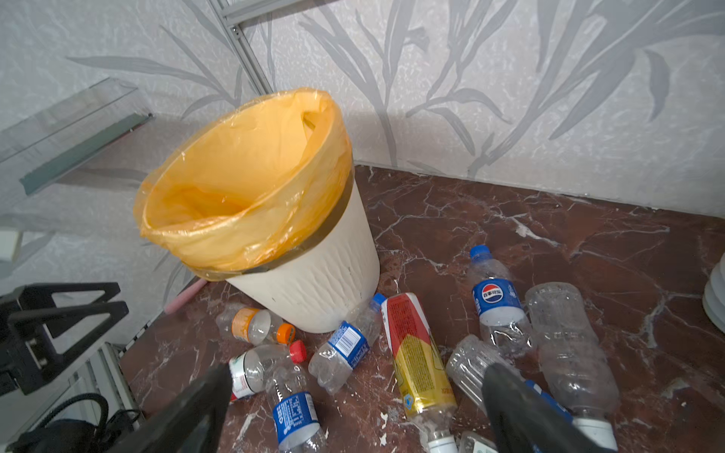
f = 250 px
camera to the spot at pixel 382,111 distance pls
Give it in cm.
Around 61 cm.

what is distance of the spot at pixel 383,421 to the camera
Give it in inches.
It's about 14 in away.

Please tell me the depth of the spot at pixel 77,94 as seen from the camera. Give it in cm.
Roughly 50 cm from the viewpoint.

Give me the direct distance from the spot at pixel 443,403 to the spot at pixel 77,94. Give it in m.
roughly 0.81 m

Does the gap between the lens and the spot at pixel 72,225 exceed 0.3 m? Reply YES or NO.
YES.

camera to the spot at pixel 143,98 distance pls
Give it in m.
0.58 m.

